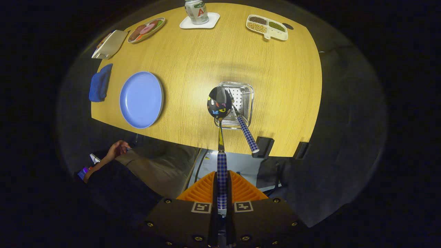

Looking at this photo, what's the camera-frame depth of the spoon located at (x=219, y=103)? 16.0 cm
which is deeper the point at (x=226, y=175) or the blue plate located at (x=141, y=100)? The blue plate located at (x=141, y=100)
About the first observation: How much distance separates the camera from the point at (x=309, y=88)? 28.2 cm
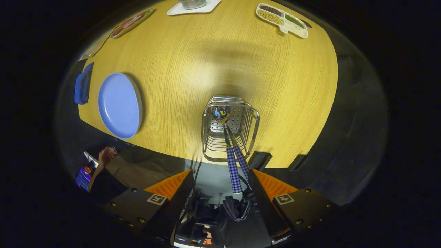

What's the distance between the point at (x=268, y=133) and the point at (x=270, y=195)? 22.5 cm
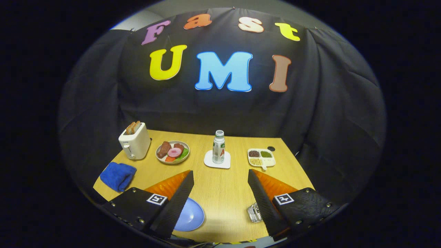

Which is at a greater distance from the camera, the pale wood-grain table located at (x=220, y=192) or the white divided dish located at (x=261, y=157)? The white divided dish
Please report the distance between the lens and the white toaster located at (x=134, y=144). 47.4 cm
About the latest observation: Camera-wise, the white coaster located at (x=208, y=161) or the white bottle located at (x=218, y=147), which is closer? The white bottle
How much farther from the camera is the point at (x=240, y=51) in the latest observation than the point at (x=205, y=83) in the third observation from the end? 17.3 cm
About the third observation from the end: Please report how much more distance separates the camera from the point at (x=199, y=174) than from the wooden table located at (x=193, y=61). 105.0 cm
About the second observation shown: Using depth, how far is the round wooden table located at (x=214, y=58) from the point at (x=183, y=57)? 6.5 cm
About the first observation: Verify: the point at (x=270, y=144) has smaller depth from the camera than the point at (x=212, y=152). Yes
